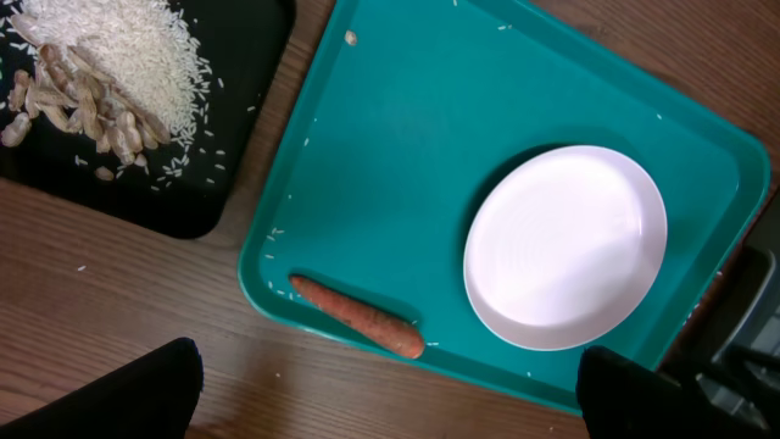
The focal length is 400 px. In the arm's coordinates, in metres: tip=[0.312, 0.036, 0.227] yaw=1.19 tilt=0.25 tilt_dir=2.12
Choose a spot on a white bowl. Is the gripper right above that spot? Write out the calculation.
White bowl: pixel (567, 242)
Where the gripper would land: (345, 190)
Error right in the picture ≈ 0.198 m
Error up in the picture ≈ -0.050 m
Picture right, in the arm's axes = (cos(yaw), sin(yaw)) = (cos(1.19), sin(1.19)) = (0.372, 0.928)
Picture up, in the arm's axes = (-sin(yaw), cos(yaw)) = (-0.928, 0.372)
Move = error right × picture right + error up × picture up = 0.198 × (0.372, 0.928) + (-0.050) × (-0.928, 0.372) = (0.120, 0.165) m
Goal = tip + move = (0.312, 0.036) + (0.120, 0.165) = (0.432, 0.201) m
Length of the move = √(0.120² + 0.165²) = 0.204 m
Lined up (within 0.02 m)? 0.204 ≥ 0.02, so no
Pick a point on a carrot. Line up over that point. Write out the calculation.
Carrot: pixel (394, 334)
Where the gripper would land: (345, 190)
Error right in the picture ≈ 0.037 m
Error up in the picture ≈ -0.119 m
Picture right, in the arm's axes = (cos(yaw), sin(yaw)) = (cos(1.19), sin(1.19)) = (0.372, 0.928)
Picture up, in the arm's axes = (-sin(yaw), cos(yaw)) = (-0.928, 0.372)
Move = error right × picture right + error up × picture up = 0.037 × (0.372, 0.928) + (-0.119) × (-0.928, 0.372) = (0.124, -0.010) m
Goal = tip + move = (0.312, 0.036) + (0.124, -0.010) = (0.436, 0.026) m
Length of the move = √(0.124² + (-0.010)²) = 0.124 m
Already lined up (within 0.02 m)? 0.124 ≥ 0.02, so no
